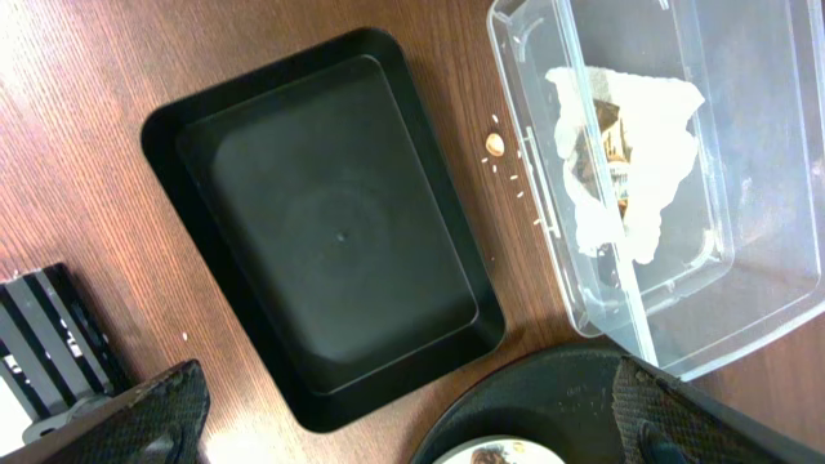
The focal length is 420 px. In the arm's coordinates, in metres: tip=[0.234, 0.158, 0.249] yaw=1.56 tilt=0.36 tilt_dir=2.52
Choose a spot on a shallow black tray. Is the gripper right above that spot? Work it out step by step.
Shallow black tray: pixel (293, 155)
Where the gripper would land: (345, 224)
Error right in the picture ≈ -0.040 m
Error up in the picture ≈ 0.056 m
Picture right, in the arm's axes = (cos(yaw), sin(yaw)) = (cos(1.56), sin(1.56)) = (0.011, 1.000)
Picture up, in the arm's axes = (-sin(yaw), cos(yaw)) = (-1.000, 0.011)
Move = error right × picture right + error up × picture up = -0.040 × (0.011, 1.000) + 0.056 × (-1.000, 0.011) = (-0.056, -0.039) m
New position = tip + move = (0.234, 0.158) + (-0.056, -0.039) = (0.178, 0.119) m
Length of the move = √((-0.056)² + (-0.039)²) = 0.068 m
Lined up (within 0.02 m)? 0.068 ≥ 0.02, so no
